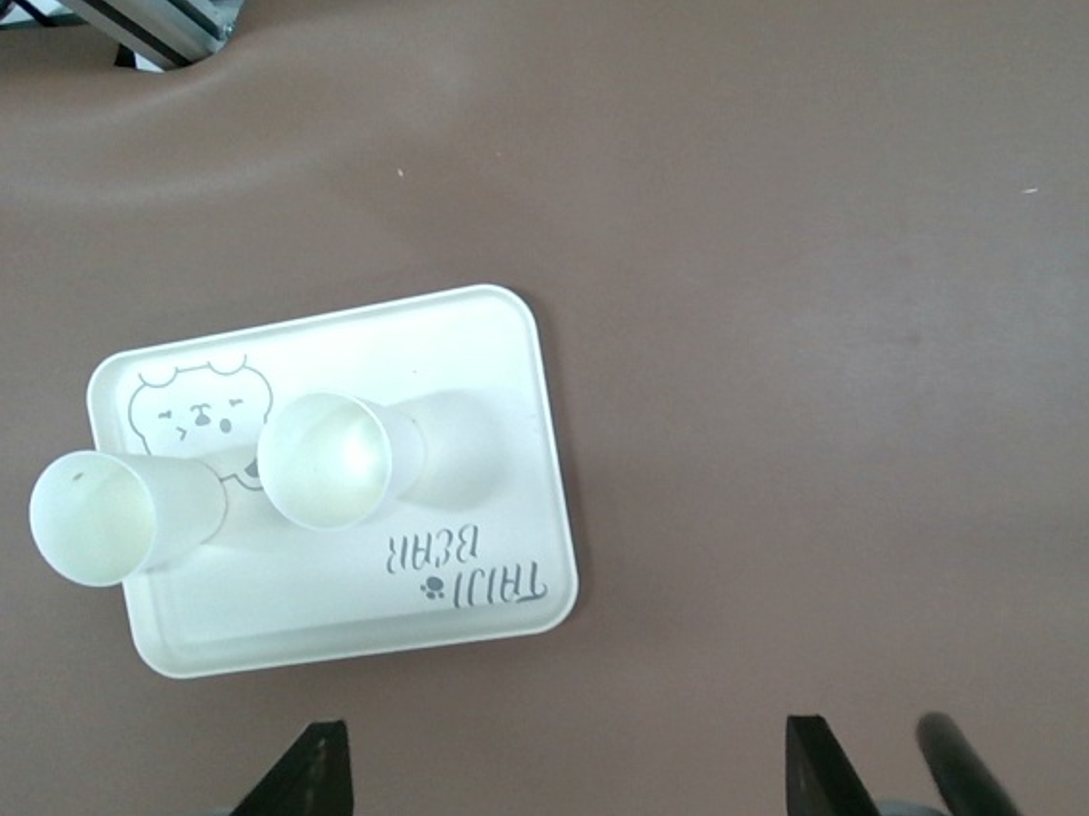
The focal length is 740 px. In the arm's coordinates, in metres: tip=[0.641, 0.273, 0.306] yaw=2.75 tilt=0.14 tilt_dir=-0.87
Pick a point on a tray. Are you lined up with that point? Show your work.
Tray: pixel (539, 411)
Spot straight below the gripper: (654, 529)
Gap right in the image ≈ -0.072 m
Gap up in the image ≈ 0.074 m
Image right, in the arm's axes = (cos(yaw), sin(yaw)) = (cos(2.75), sin(2.75)) = (-0.924, 0.382)
Image up, in the arm's axes = (-sin(yaw), cos(yaw)) = (-0.382, -0.924)
Move = gap right × image right + gap up × image up = -0.072 × (-0.924, 0.382) + 0.074 × (-0.382, -0.924) = (0.038, -0.096) m
Target = tip + move = (0.641, 0.273) + (0.038, -0.096) = (0.679, 0.177) m
Distance to move = √(0.038² + (-0.096)²) = 0.103 m
Lined up (within 0.02 m)? 0.103 ≥ 0.02, so no
